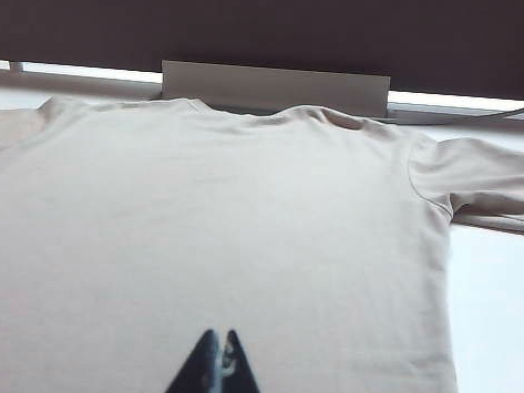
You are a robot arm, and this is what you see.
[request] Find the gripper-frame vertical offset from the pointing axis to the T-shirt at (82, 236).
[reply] Down: 222 millimeters
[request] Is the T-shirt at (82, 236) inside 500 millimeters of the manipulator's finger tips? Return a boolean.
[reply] True
